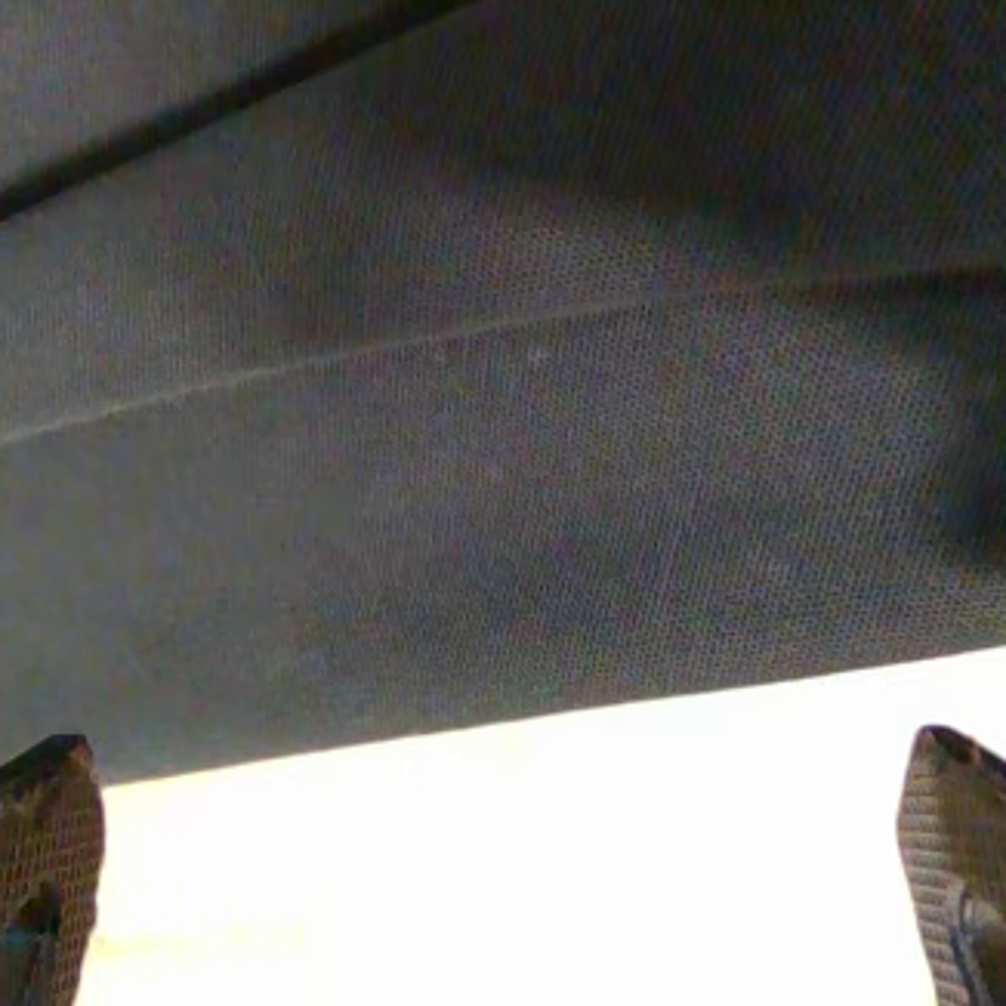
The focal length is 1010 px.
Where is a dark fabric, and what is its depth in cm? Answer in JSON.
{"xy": [834, 300], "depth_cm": 11.4}
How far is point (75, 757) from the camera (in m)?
0.090
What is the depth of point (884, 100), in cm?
9.9
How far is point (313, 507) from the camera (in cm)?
14.9
